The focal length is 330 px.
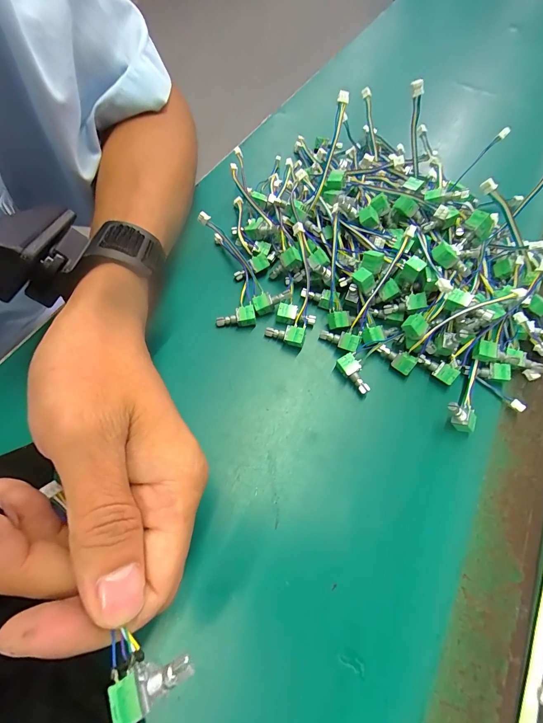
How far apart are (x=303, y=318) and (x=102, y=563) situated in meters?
0.18

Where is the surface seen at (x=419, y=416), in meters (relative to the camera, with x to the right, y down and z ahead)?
(0.099, 0.036, 0.219)

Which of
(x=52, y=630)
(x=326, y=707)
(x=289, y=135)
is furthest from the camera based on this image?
(x=289, y=135)

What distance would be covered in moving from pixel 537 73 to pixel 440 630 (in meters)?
0.67

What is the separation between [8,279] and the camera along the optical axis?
165mm

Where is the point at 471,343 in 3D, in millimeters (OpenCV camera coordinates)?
(134, -12, 221)

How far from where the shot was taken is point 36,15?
0.18 m

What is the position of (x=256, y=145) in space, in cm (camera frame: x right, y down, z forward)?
(-1.6, -23.4, 35.5)

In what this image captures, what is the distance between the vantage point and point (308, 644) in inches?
6.46

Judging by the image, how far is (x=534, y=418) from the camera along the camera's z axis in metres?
0.22

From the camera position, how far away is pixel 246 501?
0.19 metres

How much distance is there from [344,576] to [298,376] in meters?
0.12

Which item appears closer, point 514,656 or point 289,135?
point 514,656

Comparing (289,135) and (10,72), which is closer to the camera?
(10,72)

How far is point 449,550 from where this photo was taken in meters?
0.18

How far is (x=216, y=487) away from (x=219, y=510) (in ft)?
0.04

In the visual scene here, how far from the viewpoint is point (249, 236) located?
26.4cm

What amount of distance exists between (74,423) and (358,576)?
159 millimetres

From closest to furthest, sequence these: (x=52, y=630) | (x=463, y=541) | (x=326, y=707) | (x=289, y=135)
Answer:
(x=52, y=630)
(x=326, y=707)
(x=463, y=541)
(x=289, y=135)

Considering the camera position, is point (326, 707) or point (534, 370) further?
point (534, 370)

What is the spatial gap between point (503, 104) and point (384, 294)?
49.7 cm

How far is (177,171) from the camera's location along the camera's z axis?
24.1cm

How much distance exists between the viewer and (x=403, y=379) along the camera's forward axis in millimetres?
230
